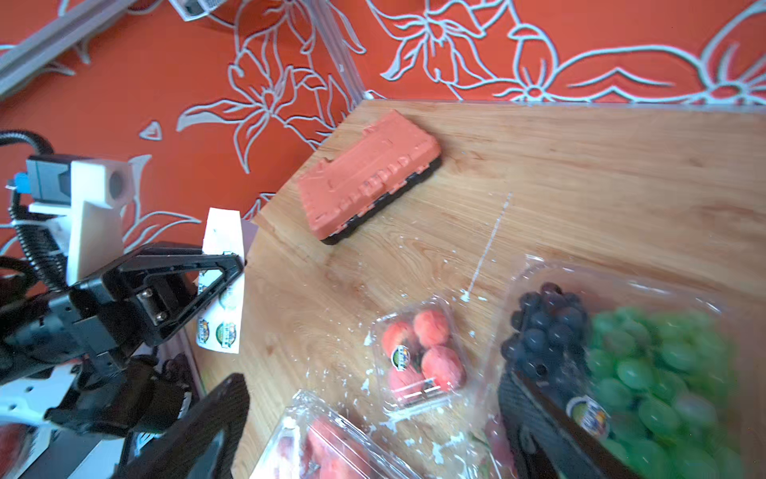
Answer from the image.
Q1. Reading the image from right to left, which do you come to first, the round sticker @ (x=400, y=357) or the lid sticker @ (x=589, y=415)?
A1. The lid sticker.

Q2. Which would a tape measure from the camera show a bigger reading for, the round sticker @ (x=400, y=357) or the lid sticker @ (x=589, y=415)?
A2. The round sticker.

Q3. If the gripper moved a little to the left in this view, would it get closer to the lid sticker @ (x=589, y=415)?
A3. No.

Q4. Rebuilding this photo as paper cutout layers, should the lid sticker @ (x=589, y=415) be placed in front of the round sticker @ (x=400, y=357)?
A4. Yes.

